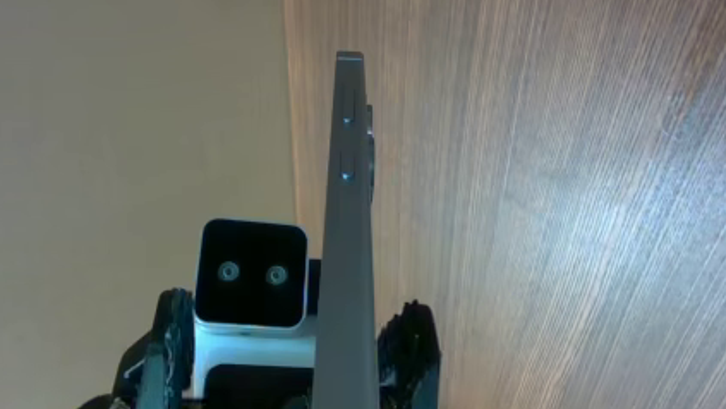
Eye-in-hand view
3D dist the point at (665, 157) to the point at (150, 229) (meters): 0.472
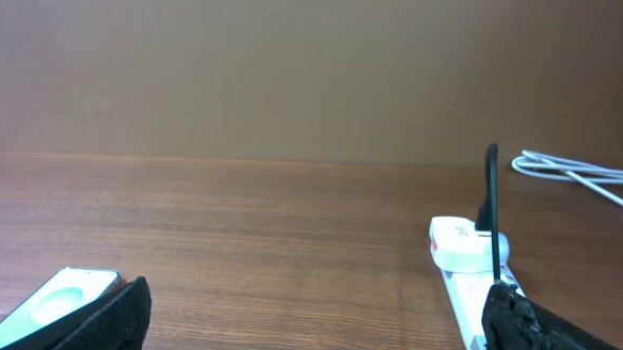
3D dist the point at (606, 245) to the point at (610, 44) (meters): 0.325
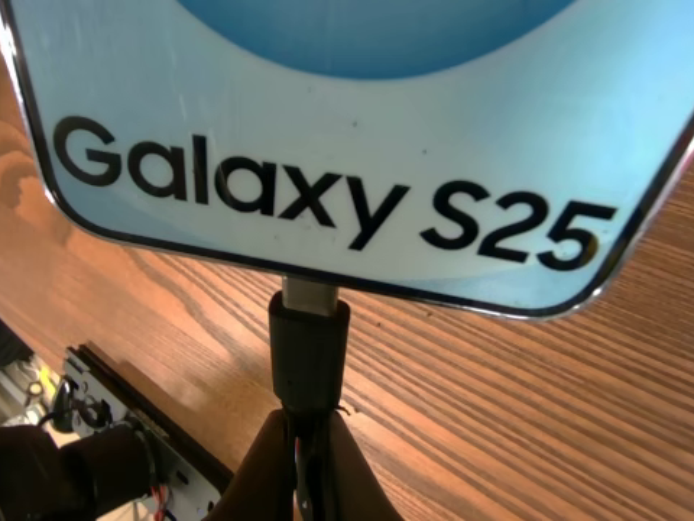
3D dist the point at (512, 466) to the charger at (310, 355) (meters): 0.235
